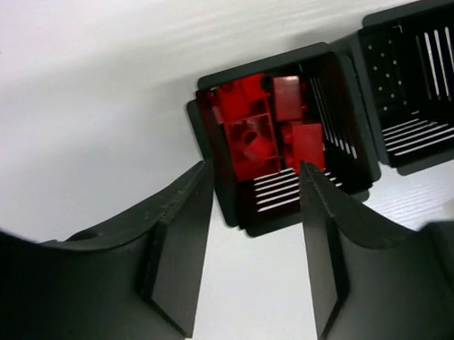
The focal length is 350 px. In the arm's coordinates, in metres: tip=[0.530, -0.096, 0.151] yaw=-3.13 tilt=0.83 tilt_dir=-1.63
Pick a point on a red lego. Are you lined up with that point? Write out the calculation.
Red lego: pixel (288, 102)
Spot straight below the gripper: (250, 146)
Gap right in the picture ≈ 0.027 m
Gap up in the picture ≈ 0.030 m
Picture right, in the arm's axes = (cos(yaw), sin(yaw)) = (cos(-3.13), sin(-3.13)) = (-1.000, -0.012)
Picture up, in the arm's axes = (-sin(yaw), cos(yaw)) = (0.012, -1.000)
Move = gap right * picture right + gap up * picture up = 0.027 * (-1.000, -0.012) + 0.030 * (0.012, -1.000) = (-0.027, -0.030) m
New position = tip + move = (0.530, -0.096) + (-0.027, -0.030) = (0.503, -0.126) m
Length of the move = sqrt((-0.027)^2 + (-0.030)^2) = 0.040 m
Lined up (within 0.02 m)? 0.040 >= 0.02, so no
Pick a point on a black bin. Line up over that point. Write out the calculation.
Black bin: pixel (433, 57)
Spot straight below the gripper: (250, 146)
Gap right in the picture ≈ 0.132 m
Gap up in the picture ≈ 0.061 m
Picture right, in the arm's axes = (cos(yaw), sin(yaw)) = (cos(-3.13), sin(-3.13)) = (-1.000, -0.012)
Picture up, in the arm's axes = (-sin(yaw), cos(yaw)) = (0.012, -1.000)
Move = gap right * picture right + gap up * picture up = 0.132 * (-1.000, -0.012) + 0.061 * (0.012, -1.000) = (-0.131, -0.063) m
New position = tip + move = (0.530, -0.096) + (-0.131, -0.063) = (0.399, -0.159) m
Length of the move = sqrt((-0.131)^2 + (-0.063)^2) = 0.145 m
Lined up to begin with (within 0.02 m)? 0.145 >= 0.02, so no
